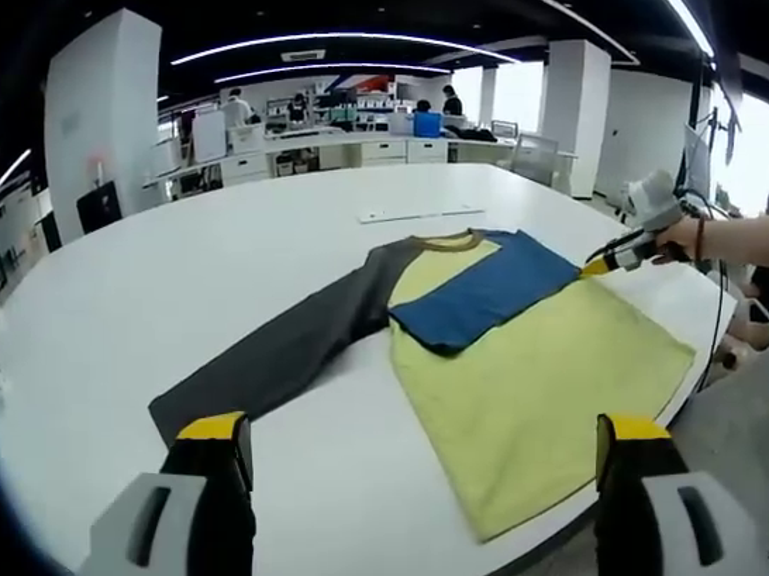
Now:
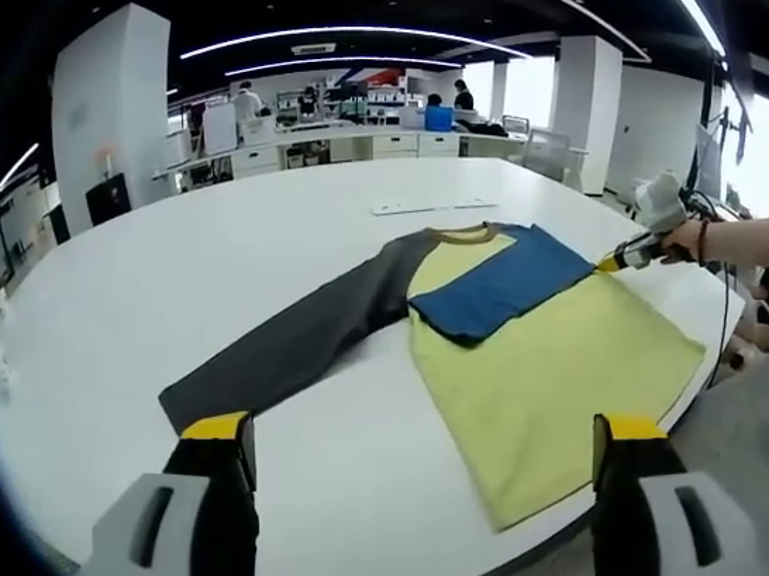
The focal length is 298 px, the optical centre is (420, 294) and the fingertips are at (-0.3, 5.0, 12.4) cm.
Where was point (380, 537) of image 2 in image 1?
[366, 546]
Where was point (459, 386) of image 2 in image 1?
[440, 396]
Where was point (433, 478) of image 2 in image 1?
[416, 486]
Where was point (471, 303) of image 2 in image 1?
[454, 311]
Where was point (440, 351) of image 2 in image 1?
[420, 361]
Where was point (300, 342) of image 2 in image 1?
[287, 353]
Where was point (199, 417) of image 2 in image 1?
[195, 419]
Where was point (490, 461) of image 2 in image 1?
[471, 471]
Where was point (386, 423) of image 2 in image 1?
[368, 433]
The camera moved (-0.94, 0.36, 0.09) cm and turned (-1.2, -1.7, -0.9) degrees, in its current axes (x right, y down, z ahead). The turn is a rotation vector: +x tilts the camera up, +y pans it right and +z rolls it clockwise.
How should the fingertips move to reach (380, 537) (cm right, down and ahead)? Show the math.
In image 1: (366, 546)
Lens distortion: too large to triangulate
Estimated depth: about 14.5 cm
Right of the camera: about -2.6 cm
Down from the camera: about 15.8 cm
Offset = (right, down, depth) - fingertips = (-2.6, 15.8, 14.5) - (-0.3, 5.0, 12.4) = (-2.3, 10.8, 2.1) cm
Between the fingers? no
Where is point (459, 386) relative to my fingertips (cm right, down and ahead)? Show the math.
In image 1: (440, 396)
Lens distortion: too large to triangulate
Estimated depth: about 25.4 cm
Right of the camera: about 3.5 cm
Down from the camera: about 8.2 cm
Offset = (right, down, depth) - fingertips = (3.5, 8.2, 25.4) - (-0.3, 5.0, 12.4) = (3.8, 3.2, 13.0) cm
Between the fingers? no
